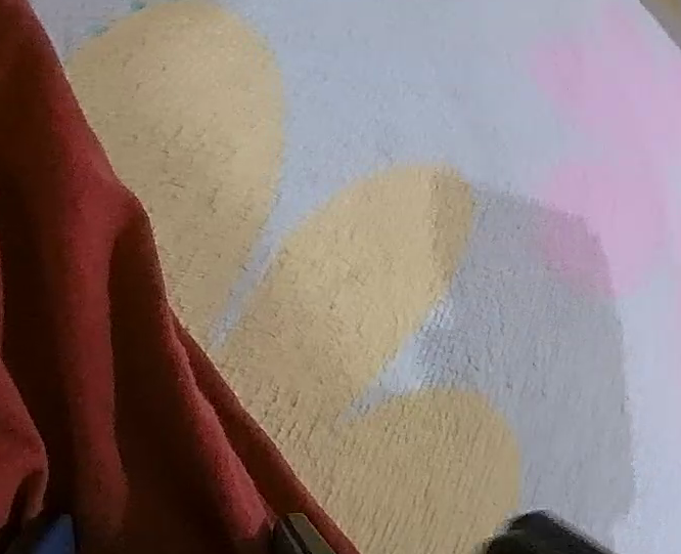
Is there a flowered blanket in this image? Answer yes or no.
yes
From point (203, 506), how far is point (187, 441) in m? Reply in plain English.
Close to 0.013 metres.
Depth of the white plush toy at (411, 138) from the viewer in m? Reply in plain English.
The camera can't see the white plush toy from here.
